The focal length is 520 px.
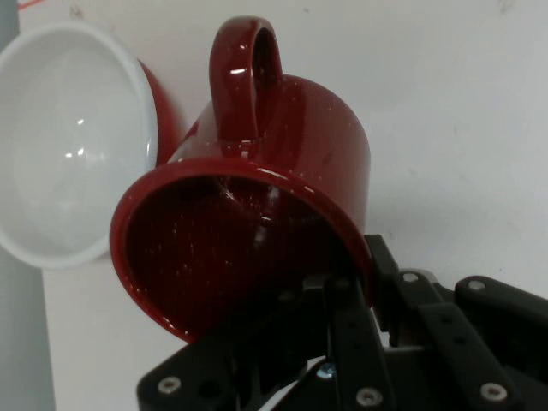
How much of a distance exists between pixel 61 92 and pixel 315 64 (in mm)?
173

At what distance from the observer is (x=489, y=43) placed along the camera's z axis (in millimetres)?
268

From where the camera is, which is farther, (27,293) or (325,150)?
(27,293)

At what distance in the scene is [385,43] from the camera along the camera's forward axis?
0.290m

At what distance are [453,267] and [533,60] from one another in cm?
11.1

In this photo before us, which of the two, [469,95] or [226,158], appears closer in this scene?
[226,158]

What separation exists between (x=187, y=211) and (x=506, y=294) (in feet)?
0.426

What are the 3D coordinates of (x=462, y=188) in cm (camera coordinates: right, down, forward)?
(9.9, -0.8, 27.3)

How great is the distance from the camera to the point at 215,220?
0.232 metres

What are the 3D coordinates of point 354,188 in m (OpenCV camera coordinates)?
(0.027, -0.005, 0.174)

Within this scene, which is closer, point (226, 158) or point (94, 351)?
point (226, 158)

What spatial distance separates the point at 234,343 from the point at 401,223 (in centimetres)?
18.4

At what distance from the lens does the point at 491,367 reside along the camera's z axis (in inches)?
3.89

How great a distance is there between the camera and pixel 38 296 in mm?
533

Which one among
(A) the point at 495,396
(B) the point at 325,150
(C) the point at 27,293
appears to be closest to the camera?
(A) the point at 495,396

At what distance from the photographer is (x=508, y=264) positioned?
0.868 ft

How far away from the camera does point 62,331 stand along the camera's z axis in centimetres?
38.8

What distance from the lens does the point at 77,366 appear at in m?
0.382

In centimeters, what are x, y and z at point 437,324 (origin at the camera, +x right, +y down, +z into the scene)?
(3.6, 2.7, 11.5)

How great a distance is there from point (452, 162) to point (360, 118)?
56 millimetres

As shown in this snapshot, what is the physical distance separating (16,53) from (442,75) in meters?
0.252

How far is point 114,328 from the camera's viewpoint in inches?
14.45

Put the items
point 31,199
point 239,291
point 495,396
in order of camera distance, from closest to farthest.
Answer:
point 495,396 < point 239,291 < point 31,199
